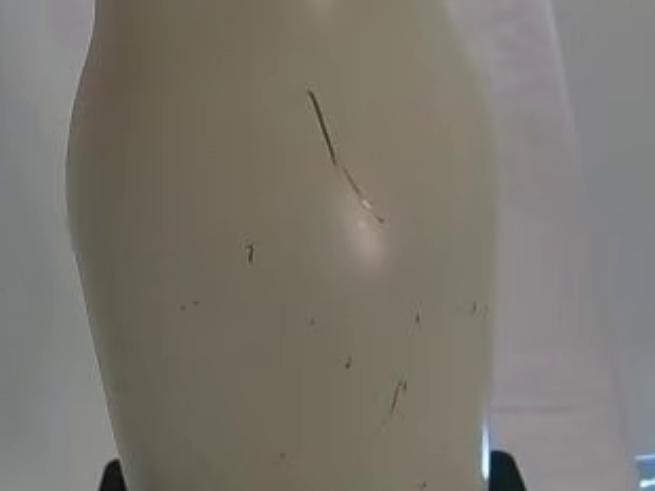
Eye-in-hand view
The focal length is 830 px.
Input: Tell me the distance from the viewpoint to the surface at (554, 68). [cm] Number only.
Output: 58.7
Input: Quick check: how far is the thermos at (283, 266) from the surface at (451, 352)? [cm] Number only.
Output: 3.1
Input: how far away is the surface at (108, 291) from the surface at (554, 68)
[cm] Number only.
Output: 52.4
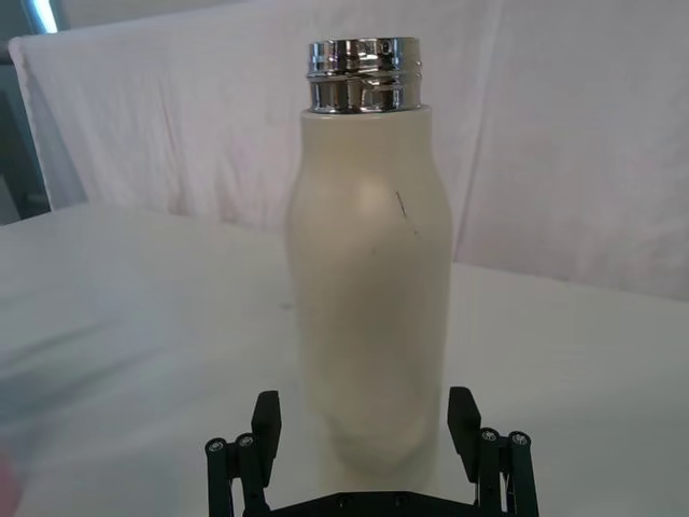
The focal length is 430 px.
Input: Tell me the distance from the viewpoint to the surface at (235, 157). [cm] Number only.
Output: 65.0
Input: Quick check: how far is the thermos at (368, 280) from the surface at (184, 399)? [cm] Number only.
Output: 22.1
Input: how far away is the surface at (235, 157) from the surface at (202, 267)
[cm] Number only.
Output: 21.0
